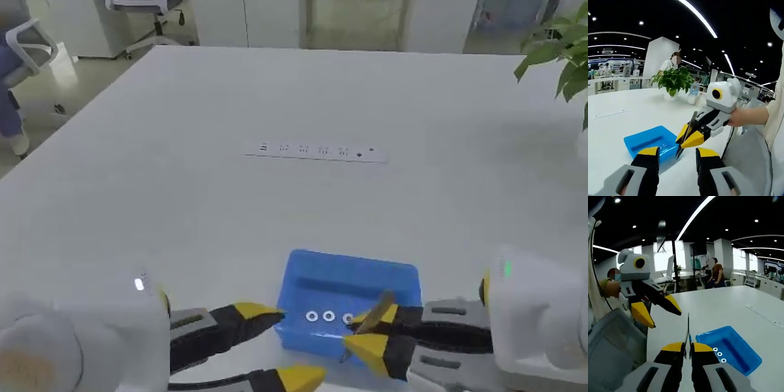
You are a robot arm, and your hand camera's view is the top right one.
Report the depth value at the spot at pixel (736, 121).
approx. 8.1 inches

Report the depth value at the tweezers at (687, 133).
approx. 6.4 inches

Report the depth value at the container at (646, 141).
approx. 10.4 inches

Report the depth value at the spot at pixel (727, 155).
approx. 10.2 inches

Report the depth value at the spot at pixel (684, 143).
approx. 5.8 inches

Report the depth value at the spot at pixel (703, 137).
approx. 6.0 inches

